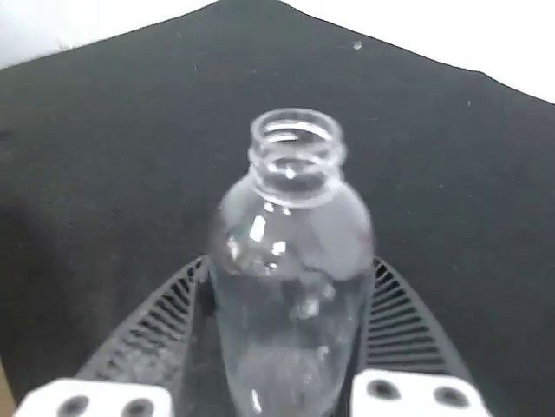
Check if the spot at pixel [546, 401] is closer to camera than the spot at pixel [383, 350]. True or false? -> false
Check if the spot at pixel [139, 394] is closer to camera than the spot at pixel [503, 329]. True or false? -> true
Check if the spot at pixel [532, 387] is closer to camera than the spot at pixel [498, 304]. True or false? -> true
Looking at this photo, what's the depth of the spot at pixel [127, 373]? No need to be exact. Answer in a sentence. -> The distance between the lens and the spot at pixel [127, 373] is 96 millimeters.
How far do you reckon the spot at pixel [503, 329] is from the spot at pixel [498, 304]? No need to be exact. Answer in a sentence. -> The straight-line distance between the spot at pixel [503, 329] and the spot at pixel [498, 304] is 11 millimeters.
dist the spot at pixel [532, 387] to the spot at pixel [383, 350]? No need to be exact. Answer in a sentence. -> In the real scene, the spot at pixel [532, 387] and the spot at pixel [383, 350] are separated by 87 millimeters, point to point.
how far the spot at pixel [127, 373] from the spot at pixel [139, 394]
No need to be exact. Answer in a sentence. -> Taking depth into account, the spot at pixel [127, 373] and the spot at pixel [139, 394] are 12 millimeters apart.
